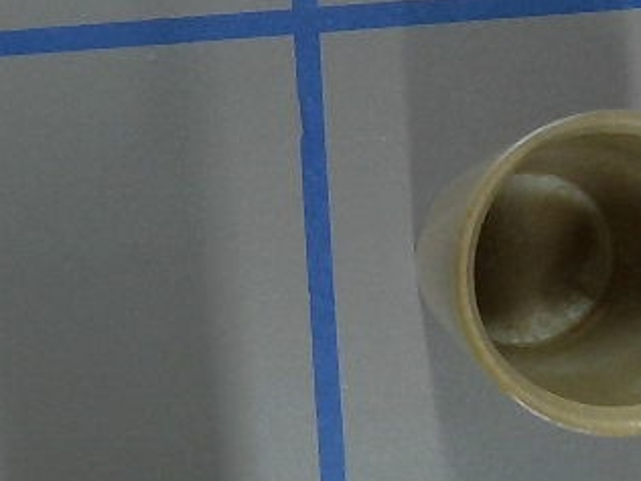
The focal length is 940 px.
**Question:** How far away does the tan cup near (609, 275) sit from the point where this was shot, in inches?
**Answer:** About 13.9 inches.

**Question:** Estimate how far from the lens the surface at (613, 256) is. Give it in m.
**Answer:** About 0.353 meters from the camera.

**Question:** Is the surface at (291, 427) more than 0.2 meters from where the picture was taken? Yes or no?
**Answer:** yes

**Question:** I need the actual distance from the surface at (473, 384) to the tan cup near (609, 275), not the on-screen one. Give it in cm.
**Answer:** Just about 6.7 centimeters.

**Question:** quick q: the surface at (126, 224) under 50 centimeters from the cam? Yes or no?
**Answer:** yes

